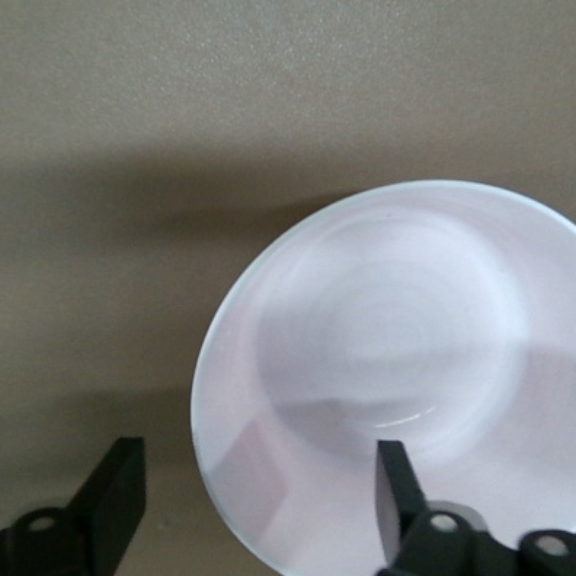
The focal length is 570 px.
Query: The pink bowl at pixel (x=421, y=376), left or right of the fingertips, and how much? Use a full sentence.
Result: In the left-right direction, the pink bowl at pixel (x=421, y=376) is displaced from the claw by 5.2 cm right.
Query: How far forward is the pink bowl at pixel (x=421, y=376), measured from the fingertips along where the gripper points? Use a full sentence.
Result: Along the gripper's pointing direction, the pink bowl at pixel (x=421, y=376) lies ahead of the fingertips by 2.6 cm.
